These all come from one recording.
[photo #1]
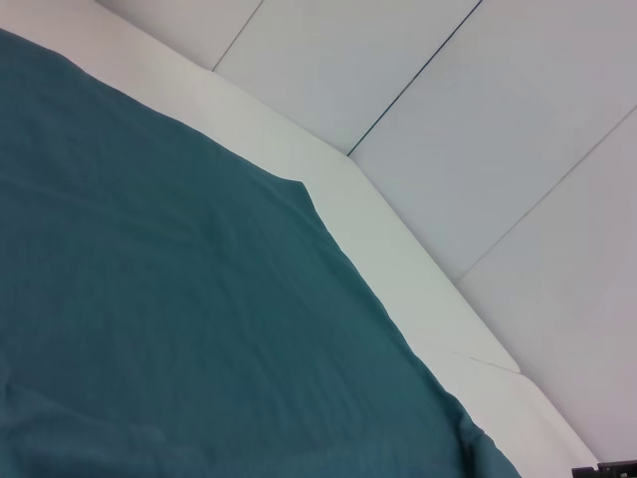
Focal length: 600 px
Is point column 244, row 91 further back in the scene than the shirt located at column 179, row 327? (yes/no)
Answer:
yes
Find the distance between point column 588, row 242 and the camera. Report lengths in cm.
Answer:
92.9 cm
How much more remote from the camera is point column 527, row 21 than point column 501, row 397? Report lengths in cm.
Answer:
32.2 cm
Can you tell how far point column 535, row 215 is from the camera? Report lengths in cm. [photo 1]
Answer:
99.4 cm
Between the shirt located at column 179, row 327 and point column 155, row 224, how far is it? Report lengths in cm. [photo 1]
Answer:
11.7 cm
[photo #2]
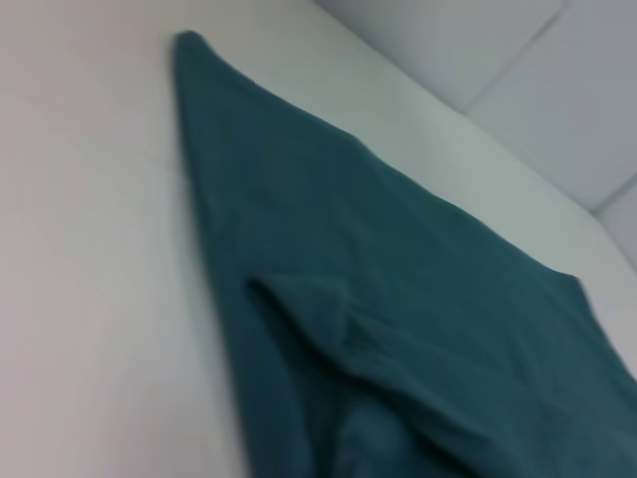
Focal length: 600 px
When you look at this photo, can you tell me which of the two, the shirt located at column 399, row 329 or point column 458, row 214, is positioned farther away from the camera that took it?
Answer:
point column 458, row 214
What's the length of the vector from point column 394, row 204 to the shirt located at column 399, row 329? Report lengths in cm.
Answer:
16.4 cm
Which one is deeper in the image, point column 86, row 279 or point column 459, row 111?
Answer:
point column 459, row 111
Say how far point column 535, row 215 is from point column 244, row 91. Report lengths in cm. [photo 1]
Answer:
52.9 cm
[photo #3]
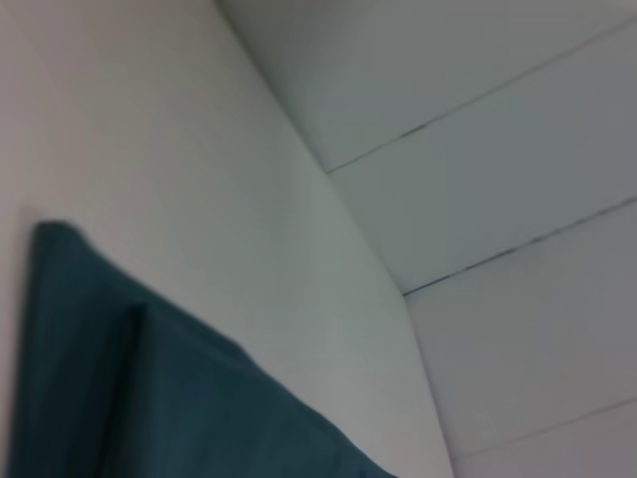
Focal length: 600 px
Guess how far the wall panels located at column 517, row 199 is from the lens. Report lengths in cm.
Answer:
117.8 cm
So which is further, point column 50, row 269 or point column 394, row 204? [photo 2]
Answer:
point column 394, row 204
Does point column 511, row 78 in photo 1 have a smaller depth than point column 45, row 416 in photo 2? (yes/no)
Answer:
no
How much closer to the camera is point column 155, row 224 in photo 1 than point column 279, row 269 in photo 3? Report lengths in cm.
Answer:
14.4 cm
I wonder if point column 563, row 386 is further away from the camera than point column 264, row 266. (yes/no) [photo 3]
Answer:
yes
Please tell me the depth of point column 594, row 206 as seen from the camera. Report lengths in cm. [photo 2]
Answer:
115.8 cm
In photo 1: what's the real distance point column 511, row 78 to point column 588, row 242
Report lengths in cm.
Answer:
33.1 cm
